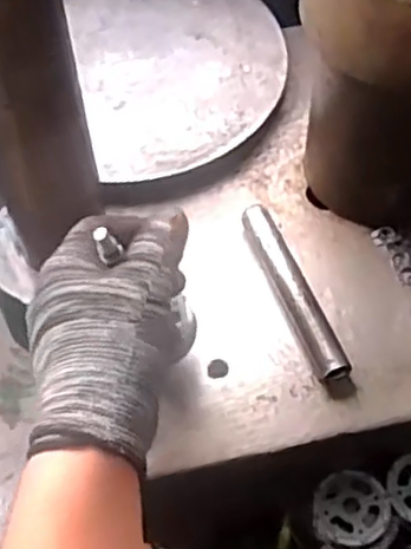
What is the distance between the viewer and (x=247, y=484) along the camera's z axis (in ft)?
2.901

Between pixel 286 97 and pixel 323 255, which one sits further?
pixel 286 97

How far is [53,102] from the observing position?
1.555ft

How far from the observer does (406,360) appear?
0.542 m

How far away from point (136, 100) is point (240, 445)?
0.290 metres

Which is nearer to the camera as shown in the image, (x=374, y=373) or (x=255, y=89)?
(x=374, y=373)

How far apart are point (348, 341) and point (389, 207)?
10.9 cm

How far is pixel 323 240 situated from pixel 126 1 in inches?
11.40

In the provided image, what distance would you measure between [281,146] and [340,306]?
6.04 inches

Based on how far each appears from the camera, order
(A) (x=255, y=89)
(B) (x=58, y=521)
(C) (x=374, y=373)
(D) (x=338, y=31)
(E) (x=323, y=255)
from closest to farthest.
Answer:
1. (B) (x=58, y=521)
2. (D) (x=338, y=31)
3. (C) (x=374, y=373)
4. (E) (x=323, y=255)
5. (A) (x=255, y=89)

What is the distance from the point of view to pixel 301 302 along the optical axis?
54.7 cm

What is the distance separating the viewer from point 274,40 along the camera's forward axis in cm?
67.6

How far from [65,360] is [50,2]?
186 mm

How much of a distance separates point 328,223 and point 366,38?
0.608ft

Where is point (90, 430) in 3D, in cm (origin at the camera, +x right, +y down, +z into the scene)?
(-5.2, 7.0, 37.0)

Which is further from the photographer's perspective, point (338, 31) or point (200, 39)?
point (200, 39)

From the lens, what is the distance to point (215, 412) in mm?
528

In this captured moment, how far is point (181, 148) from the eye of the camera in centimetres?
62.3

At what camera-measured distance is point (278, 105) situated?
673 mm

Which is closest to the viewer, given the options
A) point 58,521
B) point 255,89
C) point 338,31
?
point 58,521

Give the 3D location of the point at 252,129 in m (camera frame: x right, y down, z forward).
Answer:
(0.037, -0.114, 0.635)

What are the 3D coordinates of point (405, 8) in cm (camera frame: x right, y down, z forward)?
(10.6, -14.1, 42.3)

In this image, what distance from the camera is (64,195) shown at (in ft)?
1.709
